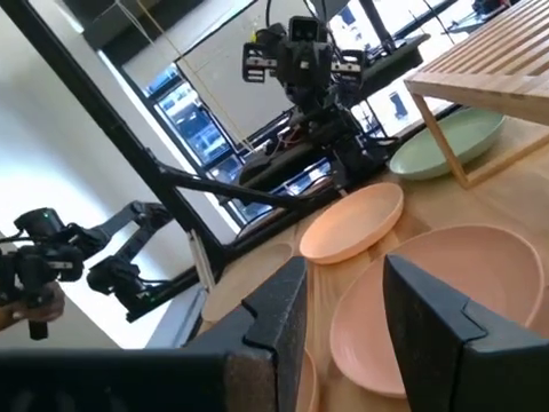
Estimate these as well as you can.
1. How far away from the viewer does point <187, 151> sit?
Roughly 372.7 cm.
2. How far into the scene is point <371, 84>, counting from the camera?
Point <371, 84> sits about 99.9 cm away.
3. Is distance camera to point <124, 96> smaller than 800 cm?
yes
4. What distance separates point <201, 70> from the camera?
It's roughly 329.4 cm from the lens.
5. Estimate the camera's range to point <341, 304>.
Its depth is about 40.4 cm.
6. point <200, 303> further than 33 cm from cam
yes
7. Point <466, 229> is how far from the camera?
36.4 cm, roughly.
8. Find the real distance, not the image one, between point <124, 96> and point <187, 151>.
~72.8 cm
